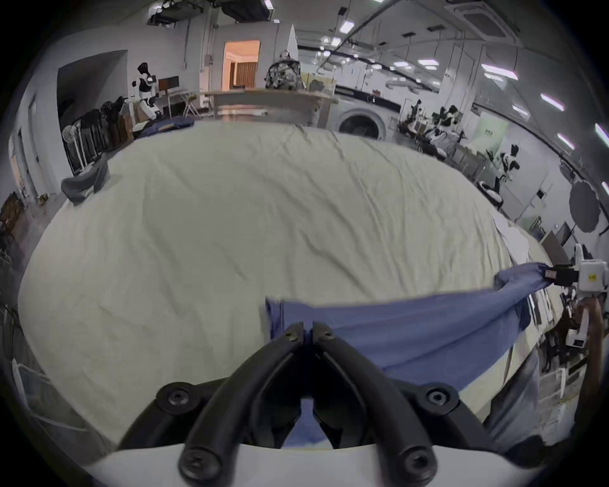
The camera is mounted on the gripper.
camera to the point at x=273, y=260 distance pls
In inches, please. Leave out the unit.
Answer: 9.3
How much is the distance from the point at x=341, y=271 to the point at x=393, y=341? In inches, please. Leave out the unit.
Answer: 4.6
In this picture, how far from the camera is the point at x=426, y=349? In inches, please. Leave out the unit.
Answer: 6.0
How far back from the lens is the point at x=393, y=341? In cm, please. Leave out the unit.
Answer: 15.4
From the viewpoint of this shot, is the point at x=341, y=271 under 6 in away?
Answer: No.
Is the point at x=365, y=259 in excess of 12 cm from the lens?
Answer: Yes.
